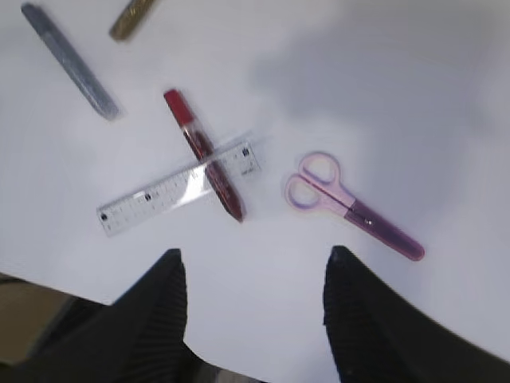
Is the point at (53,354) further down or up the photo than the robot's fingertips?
down
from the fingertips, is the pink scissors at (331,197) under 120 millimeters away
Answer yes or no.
no
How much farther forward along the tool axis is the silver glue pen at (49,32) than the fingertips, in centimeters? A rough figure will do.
28 centimeters
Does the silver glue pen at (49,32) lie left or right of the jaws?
left
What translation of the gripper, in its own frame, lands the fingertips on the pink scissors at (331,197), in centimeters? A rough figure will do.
right by 7 centimeters, then down by 8 centimeters, then forward by 19 centimeters
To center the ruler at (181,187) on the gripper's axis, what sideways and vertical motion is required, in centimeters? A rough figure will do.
left by 6 centimeters, then down by 8 centimeters
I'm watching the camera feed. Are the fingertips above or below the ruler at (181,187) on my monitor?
below
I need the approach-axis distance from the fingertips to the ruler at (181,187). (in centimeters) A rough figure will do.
21 centimeters
